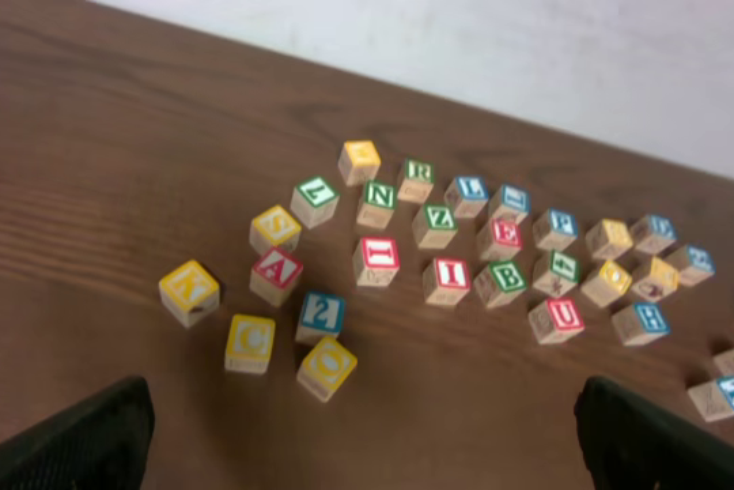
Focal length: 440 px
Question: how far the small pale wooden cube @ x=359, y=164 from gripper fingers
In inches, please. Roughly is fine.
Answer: roughly 14 in

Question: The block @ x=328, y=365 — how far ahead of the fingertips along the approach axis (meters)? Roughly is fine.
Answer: roughly 0.17 m

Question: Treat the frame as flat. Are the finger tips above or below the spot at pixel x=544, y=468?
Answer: above

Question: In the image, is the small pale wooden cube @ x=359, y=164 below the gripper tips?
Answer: no

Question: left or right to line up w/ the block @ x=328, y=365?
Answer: left

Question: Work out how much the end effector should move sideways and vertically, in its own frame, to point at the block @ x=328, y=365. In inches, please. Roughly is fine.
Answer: 1 in to the left, 5 in down

